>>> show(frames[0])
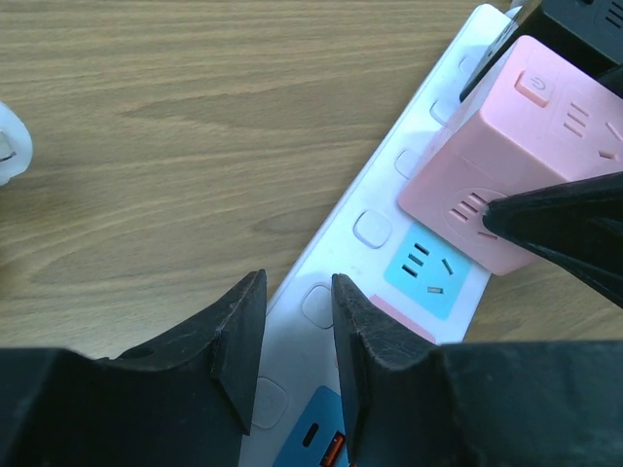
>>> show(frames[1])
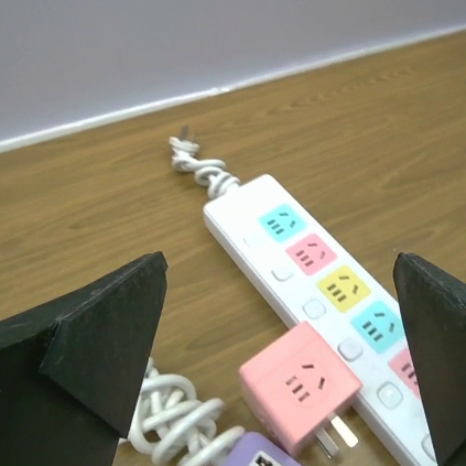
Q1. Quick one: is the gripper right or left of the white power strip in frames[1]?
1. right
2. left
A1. 2. left

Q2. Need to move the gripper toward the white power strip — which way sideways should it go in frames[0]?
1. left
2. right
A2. 2. right

